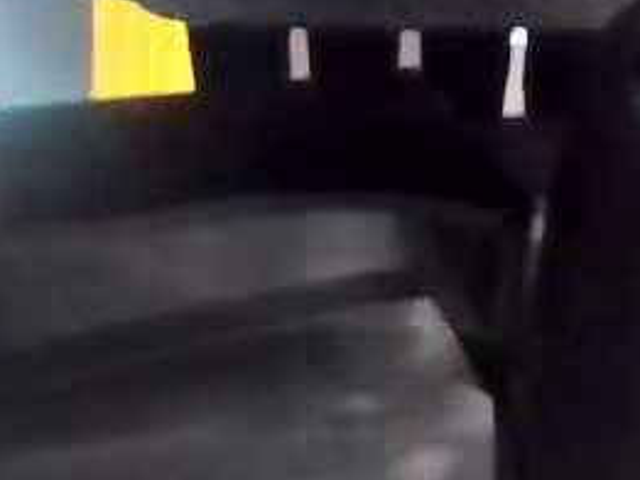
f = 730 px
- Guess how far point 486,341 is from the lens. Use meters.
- 0.075 m
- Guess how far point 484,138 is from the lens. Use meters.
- 0.077 m
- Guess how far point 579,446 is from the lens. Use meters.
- 0.061 m
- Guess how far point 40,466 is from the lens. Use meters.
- 0.077 m
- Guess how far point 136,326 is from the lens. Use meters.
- 0.074 m
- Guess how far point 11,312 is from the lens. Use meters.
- 0.073 m
